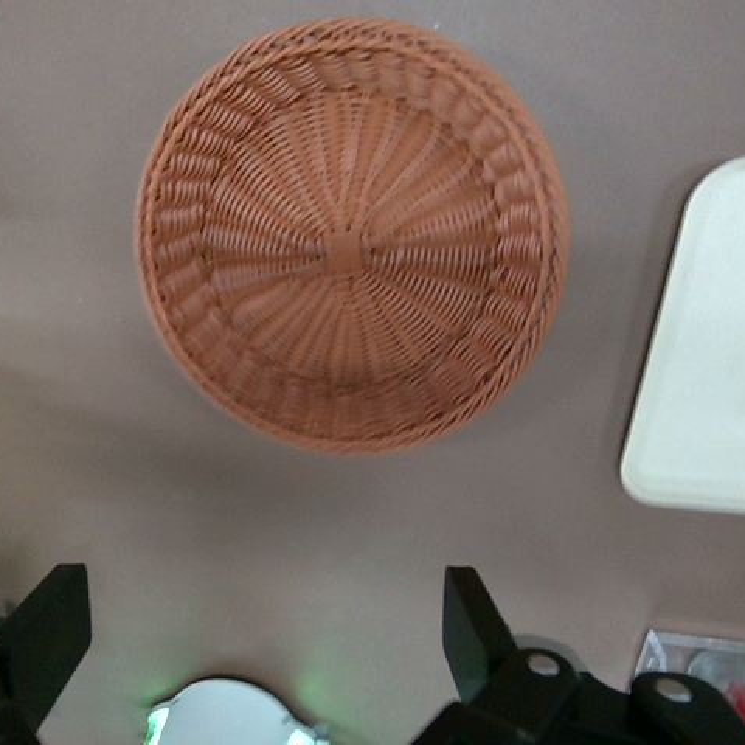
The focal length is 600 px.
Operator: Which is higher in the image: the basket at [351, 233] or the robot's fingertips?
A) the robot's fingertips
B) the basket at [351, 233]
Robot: B)
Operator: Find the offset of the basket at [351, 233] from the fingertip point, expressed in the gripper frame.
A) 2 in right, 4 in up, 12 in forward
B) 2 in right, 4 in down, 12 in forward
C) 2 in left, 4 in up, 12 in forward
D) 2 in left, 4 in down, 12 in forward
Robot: A)
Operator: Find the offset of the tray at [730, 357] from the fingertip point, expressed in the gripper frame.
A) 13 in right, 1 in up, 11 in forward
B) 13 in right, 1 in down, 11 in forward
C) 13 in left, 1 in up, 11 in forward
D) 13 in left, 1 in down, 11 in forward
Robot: A)
